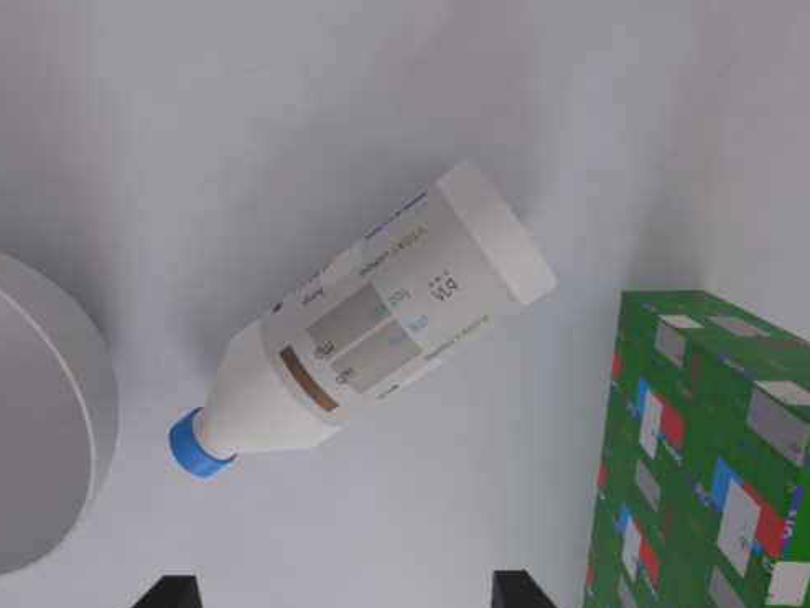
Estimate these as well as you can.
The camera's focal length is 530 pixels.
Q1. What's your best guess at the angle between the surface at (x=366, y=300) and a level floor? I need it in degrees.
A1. 26

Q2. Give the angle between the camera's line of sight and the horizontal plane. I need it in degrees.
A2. 74

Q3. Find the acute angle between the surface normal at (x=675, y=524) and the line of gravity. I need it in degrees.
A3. 90

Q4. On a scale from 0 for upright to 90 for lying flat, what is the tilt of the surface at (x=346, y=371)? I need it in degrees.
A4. 83

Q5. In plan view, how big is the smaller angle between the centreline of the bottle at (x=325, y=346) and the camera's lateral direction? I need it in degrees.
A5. 37

